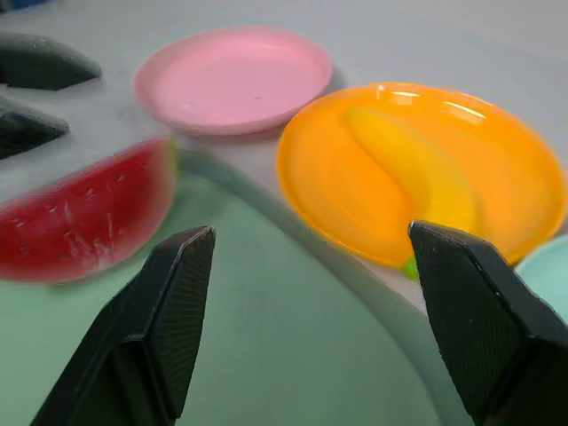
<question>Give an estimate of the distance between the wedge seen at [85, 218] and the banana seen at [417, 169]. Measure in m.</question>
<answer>0.228</answer>
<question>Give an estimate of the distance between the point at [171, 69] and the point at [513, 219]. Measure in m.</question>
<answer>0.366</answer>
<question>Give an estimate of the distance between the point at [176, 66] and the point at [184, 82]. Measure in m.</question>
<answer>0.039</answer>
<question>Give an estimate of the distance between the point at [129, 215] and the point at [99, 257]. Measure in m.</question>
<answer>0.034</answer>
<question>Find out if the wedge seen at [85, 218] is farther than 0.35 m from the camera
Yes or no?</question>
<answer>No.</answer>
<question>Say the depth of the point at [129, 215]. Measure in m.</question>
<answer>0.217</answer>
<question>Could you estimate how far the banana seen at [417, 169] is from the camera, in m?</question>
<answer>0.263</answer>
